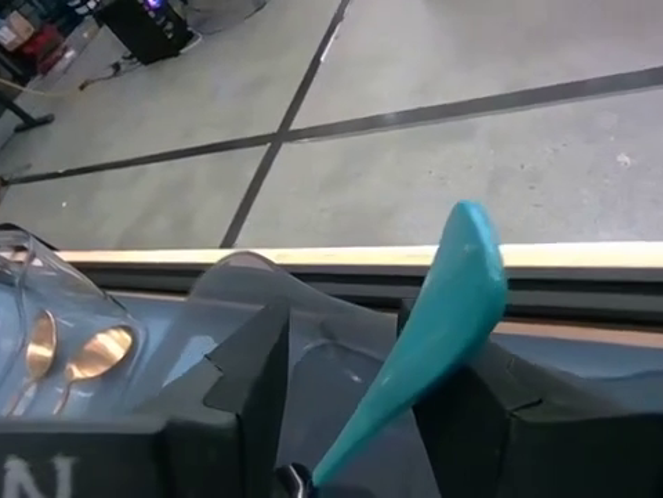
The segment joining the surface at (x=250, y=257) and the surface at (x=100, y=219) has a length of 237.0 cm.
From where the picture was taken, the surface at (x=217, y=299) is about 29.7 cm away.
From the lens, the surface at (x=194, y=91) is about 263.6 cm away.
